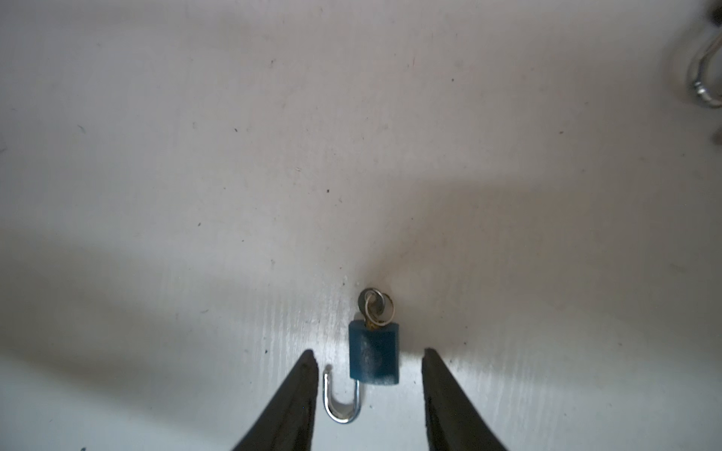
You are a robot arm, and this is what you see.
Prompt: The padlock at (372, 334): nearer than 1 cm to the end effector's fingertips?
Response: nope

